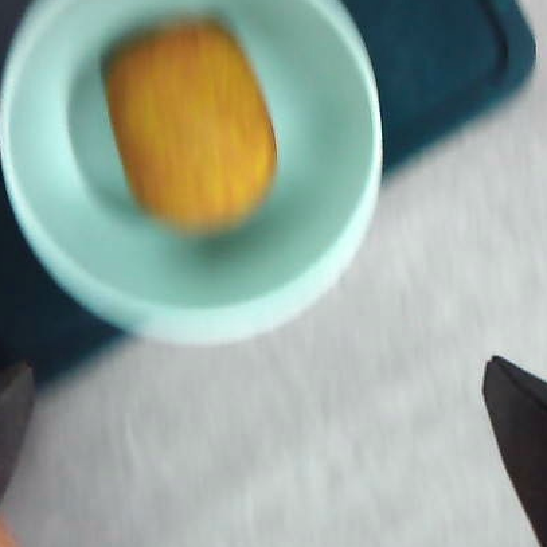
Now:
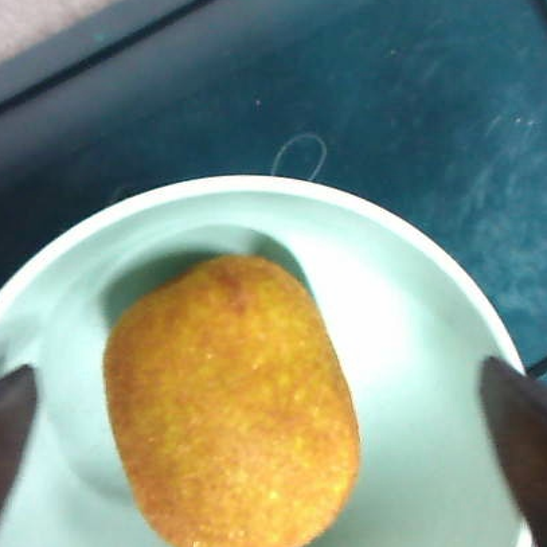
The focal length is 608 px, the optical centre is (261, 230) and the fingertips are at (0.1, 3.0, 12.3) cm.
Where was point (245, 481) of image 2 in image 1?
[199, 159]
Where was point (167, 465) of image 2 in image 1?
[148, 149]
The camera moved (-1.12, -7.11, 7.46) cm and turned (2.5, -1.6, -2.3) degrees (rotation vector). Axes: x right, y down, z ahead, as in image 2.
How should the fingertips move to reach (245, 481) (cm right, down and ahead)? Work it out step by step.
Match in image 1: (199, 159)
Lens distortion: small
Without the rotation = (199, 159) rotated by (-2.5, 1.6, 2.3) degrees = (219, 184)
Disparity in y = 184 − 481 = -297 px
Pixels from centre = 184 − 230 = -46 px
Depth = (focal length × move down − pixels from centre × move ahead) / disparity = (608 × (-7.11) − (-46) × 7.46) / (-297) = (-4322.88 − (-343.16)) / (-297) = -3979.72 / (-297) = 13.4 cm
Right of the camera = (x − centre x) × depth / focal length = (245 − 261) × 13.4 / 608 = -0.4 cm
Down from the camera = (y − centre y) × depth / focal length = (481 − 230) × 13.4 / 608 = 5.5 cm
From the fingertips = (right, down, depth) − fingertips = (-0.4, 5.5, 13.4) − (0.1, 3.0, 12.3) = (-0.5, 2.5, 1.1) cm
If I closed now, would that point be between the fingertips? no
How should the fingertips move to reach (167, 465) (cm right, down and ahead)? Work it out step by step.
Match in image 1: (148, 149)
Lens distortion: small
Without the rotation = (148, 149) rotated by (-2.5, 1.6, 2.3) degrees = (169, 172)
Disparity in y = 172 − 465 = -293 px
Pixels from centre = 172 − 230 = -58 px
Depth = (focal length × move down − pixels from centre × move ahead) / disparity = (608 × (-7.11) − (-58) × 7.46) / (-293) = (-4322.88 − (-432.68)) / (-293) = -3890.2 / (-293) = 13.3 cm
Right of the camera = (x − centre x) × depth / focal length = (167 − 261) × 13.3 / 608 = -2.1 cm
Down from the camera = (y − centre y) × depth / focal length = (465 − 230) × 13.3 / 608 = 5.1 cm
From the fingertips = (right, down, depth) − fingertips = (-2.1, 5.1, 13.3) − (0.1, 3.0, 12.3) = (-2.2, 2.1, 1.0) cm
If I closed now, would that point be between the fingertips? no
